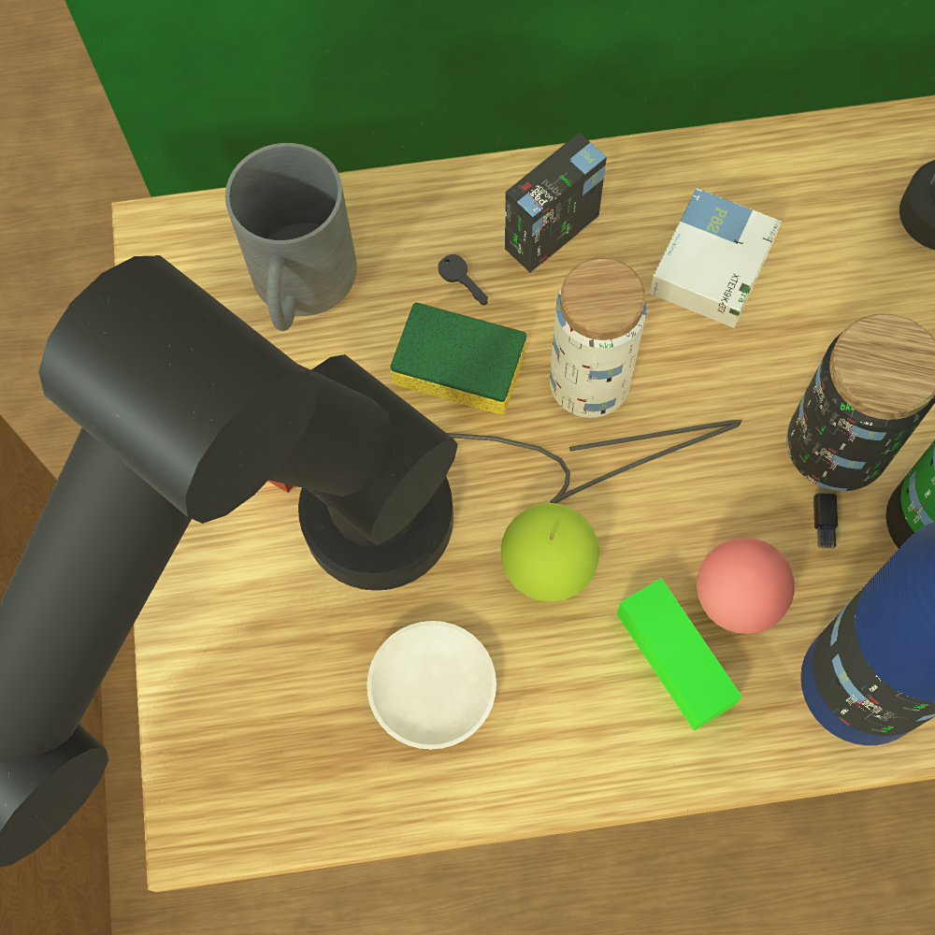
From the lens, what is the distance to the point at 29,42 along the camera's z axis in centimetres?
208.7

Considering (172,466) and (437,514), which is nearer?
(172,466)

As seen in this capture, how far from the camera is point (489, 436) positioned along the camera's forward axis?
3.353ft

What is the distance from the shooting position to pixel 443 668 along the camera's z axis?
0.959 m

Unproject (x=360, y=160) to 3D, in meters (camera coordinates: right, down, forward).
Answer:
(-0.106, -0.303, 1.343)

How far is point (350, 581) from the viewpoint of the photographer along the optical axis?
0.968m

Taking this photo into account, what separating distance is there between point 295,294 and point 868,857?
105.0cm

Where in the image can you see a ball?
(745, 585)

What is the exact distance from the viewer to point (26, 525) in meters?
1.507

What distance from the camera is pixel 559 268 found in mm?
1075

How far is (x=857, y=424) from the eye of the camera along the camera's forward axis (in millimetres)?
891

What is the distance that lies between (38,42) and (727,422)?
149.7cm

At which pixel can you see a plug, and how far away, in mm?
(826, 519), 983 mm

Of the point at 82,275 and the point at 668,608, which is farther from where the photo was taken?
the point at 82,275

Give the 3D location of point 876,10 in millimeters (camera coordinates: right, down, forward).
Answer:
(372, -415, 1237)

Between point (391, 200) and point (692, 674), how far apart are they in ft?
1.480

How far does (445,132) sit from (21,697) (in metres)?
0.795

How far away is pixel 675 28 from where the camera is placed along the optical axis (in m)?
1.221

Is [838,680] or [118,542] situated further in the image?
[838,680]
